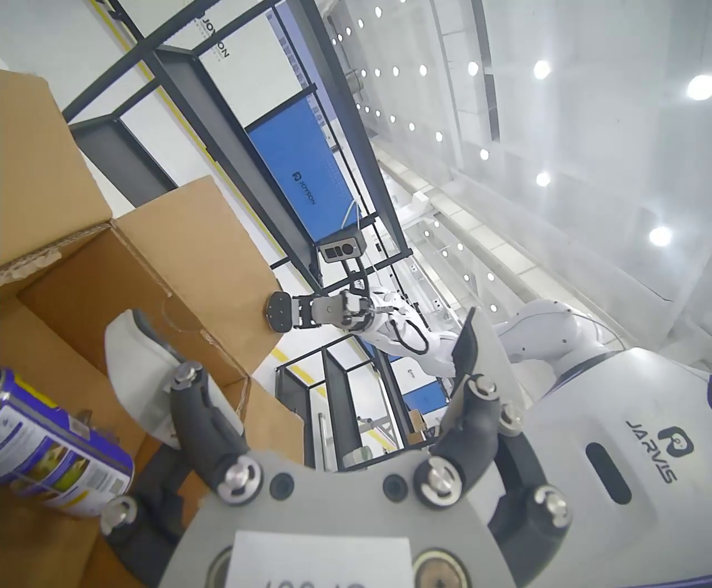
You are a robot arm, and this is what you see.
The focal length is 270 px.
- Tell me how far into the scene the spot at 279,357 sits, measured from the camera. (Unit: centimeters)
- 204.1 centimeters
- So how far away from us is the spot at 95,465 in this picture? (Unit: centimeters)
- 20.9 centimeters
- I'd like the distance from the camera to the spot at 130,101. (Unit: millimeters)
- 786 millimeters
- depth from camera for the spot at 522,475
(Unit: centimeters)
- 7.0 centimeters
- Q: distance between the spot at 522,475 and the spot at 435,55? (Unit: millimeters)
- 6154 millimeters
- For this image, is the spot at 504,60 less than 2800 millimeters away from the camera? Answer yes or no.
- No
